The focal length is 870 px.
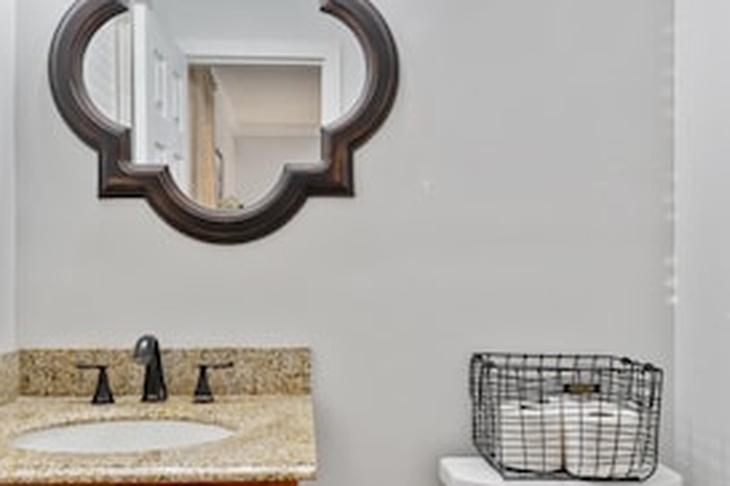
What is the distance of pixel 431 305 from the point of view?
6.03 feet

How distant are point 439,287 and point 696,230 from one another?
525 mm

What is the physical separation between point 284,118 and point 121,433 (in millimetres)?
723

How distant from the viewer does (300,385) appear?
180 cm

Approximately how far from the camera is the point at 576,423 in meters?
1.62

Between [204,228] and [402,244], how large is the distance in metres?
0.42

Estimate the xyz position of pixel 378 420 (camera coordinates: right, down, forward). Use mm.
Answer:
(26, 377, 1820)

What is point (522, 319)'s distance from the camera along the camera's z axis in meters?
1.85

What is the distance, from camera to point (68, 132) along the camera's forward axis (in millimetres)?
1813

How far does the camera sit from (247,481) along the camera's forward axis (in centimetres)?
115

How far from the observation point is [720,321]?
5.48 feet

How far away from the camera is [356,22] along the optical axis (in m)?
1.83

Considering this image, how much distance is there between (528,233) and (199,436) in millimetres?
804

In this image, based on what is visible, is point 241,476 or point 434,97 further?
point 434,97

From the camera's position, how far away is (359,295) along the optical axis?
1.83 m

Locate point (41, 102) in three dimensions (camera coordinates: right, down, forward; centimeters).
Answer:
(-68, -29, 181)

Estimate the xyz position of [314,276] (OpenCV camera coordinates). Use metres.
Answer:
(-0.11, 0.07, 1.83)

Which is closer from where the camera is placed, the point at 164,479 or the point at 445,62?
the point at 164,479

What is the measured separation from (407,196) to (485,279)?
24 centimetres

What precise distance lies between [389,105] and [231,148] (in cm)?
34

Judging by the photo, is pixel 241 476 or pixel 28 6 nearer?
pixel 241 476
